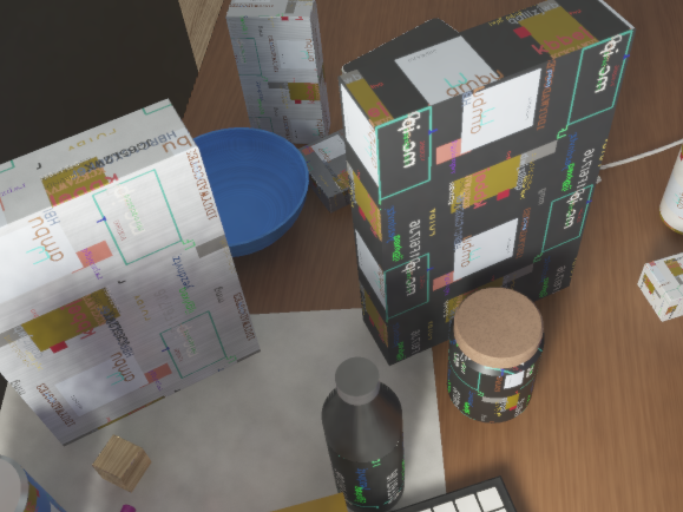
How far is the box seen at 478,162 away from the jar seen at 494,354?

153 millimeters

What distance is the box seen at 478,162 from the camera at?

579 millimeters

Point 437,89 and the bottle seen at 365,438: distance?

244 millimeters

